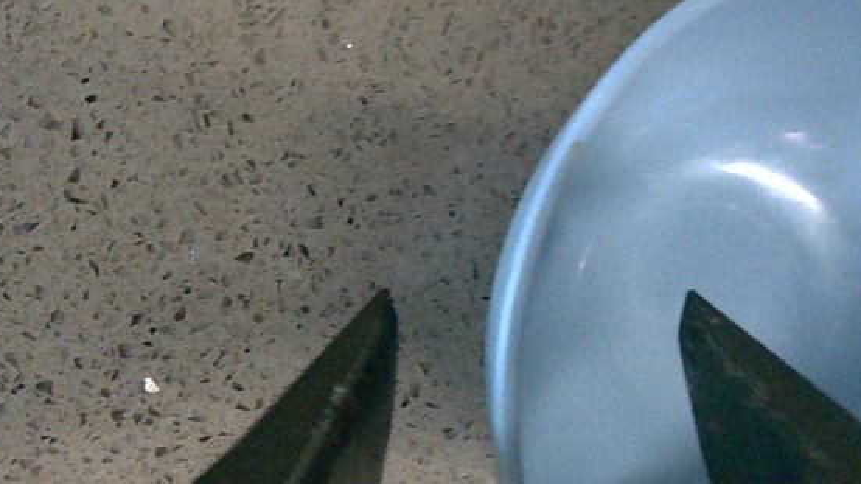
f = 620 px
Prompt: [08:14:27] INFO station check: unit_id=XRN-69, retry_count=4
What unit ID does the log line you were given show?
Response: The unit ID in the log line is XRN-69.

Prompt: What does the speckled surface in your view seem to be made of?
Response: Speckled stone or terrazzo

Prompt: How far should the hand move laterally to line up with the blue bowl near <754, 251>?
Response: 5.6 cm right.

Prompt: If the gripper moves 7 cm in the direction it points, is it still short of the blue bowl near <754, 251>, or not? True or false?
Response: False.

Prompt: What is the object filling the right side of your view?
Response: A light blue bowl

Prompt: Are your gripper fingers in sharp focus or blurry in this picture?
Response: Blurry

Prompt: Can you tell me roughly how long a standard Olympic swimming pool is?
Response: 50 metres

